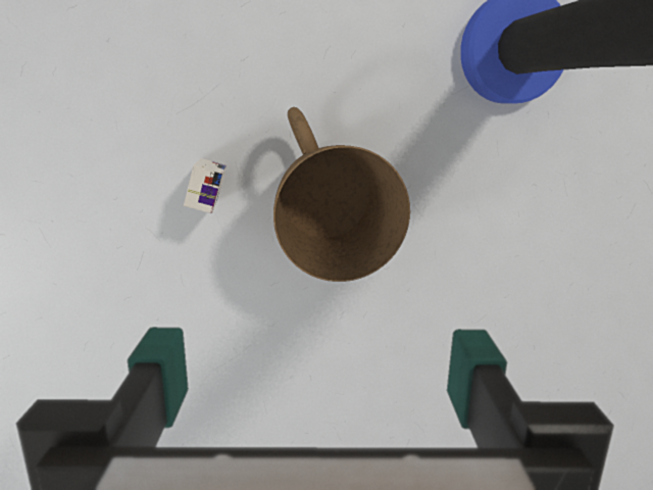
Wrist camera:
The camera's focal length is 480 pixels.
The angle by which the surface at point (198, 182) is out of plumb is 90°.
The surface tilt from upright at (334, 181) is 90°.
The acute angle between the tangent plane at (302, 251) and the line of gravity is 6°.
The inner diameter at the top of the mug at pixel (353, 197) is 10 cm.
